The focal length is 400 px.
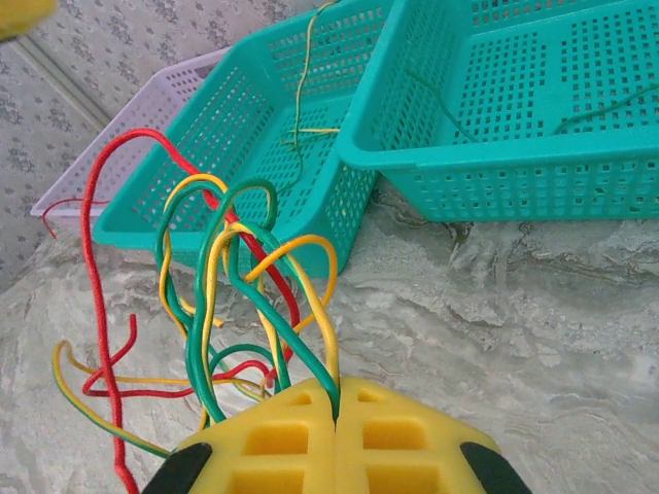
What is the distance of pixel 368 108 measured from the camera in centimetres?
29.3

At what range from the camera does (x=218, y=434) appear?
0.220 feet

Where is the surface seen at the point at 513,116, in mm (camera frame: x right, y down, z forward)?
(169, -121, 370)

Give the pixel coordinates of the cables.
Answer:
(210,288)

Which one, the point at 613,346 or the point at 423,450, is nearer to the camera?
the point at 423,450

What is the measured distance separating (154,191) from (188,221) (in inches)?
1.92

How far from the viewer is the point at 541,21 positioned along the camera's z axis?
1.431 feet

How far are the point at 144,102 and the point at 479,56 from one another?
0.552m

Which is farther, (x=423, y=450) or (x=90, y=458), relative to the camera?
(x=90, y=458)

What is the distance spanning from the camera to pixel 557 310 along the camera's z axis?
25.8 centimetres

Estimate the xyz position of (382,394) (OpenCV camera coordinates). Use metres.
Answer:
(0.011, 0.030, 0.082)

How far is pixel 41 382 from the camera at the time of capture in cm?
45.3

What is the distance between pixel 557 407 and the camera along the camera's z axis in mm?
227

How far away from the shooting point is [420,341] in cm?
28.7

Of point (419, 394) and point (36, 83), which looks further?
point (36, 83)

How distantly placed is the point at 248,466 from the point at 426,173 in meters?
0.227

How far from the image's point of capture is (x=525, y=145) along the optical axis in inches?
8.17

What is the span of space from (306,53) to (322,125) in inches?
3.68
